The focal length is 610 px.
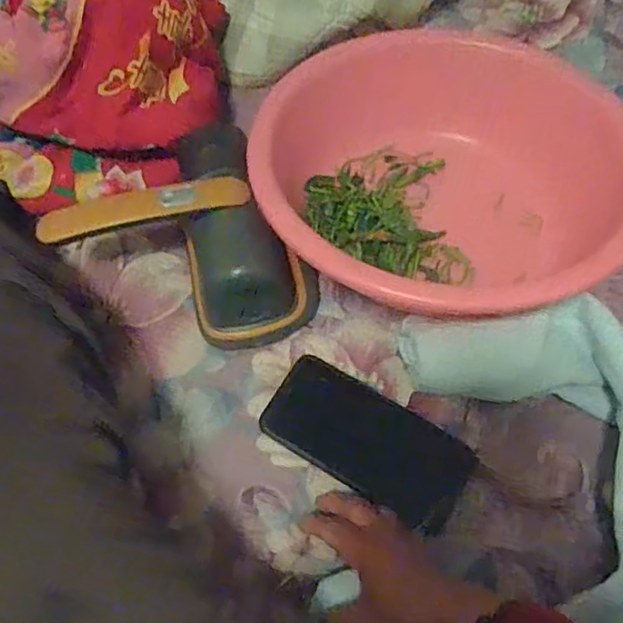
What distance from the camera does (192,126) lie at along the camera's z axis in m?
0.601

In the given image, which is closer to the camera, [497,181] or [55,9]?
[55,9]

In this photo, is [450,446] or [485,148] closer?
[450,446]

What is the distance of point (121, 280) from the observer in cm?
57.4

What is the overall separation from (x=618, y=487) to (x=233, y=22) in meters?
0.594

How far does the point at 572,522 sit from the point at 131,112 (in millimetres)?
511

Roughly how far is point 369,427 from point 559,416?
163mm

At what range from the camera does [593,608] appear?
15.79 inches

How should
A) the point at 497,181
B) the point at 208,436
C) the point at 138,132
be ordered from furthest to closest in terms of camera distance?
the point at 497,181, the point at 138,132, the point at 208,436

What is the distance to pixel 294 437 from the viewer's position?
505 mm

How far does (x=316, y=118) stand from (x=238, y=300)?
0.208 m

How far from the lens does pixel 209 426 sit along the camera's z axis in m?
0.508

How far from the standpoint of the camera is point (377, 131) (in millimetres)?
637

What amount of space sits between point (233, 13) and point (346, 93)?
0.185 m

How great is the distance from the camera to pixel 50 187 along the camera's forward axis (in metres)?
0.586

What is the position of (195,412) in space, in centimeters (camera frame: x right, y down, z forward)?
(-9.8, 8.5, 51.3)

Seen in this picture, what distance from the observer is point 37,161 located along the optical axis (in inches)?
23.00

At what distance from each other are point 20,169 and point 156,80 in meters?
0.155

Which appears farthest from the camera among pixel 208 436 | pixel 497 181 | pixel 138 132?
pixel 497 181

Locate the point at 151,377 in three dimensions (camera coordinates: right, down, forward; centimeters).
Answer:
(-13.7, 5.6, 52.0)

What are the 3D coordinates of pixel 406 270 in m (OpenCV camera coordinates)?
(0.088, -0.038, 0.566)

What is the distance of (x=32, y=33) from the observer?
51.6 cm

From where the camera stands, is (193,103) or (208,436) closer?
(208,436)
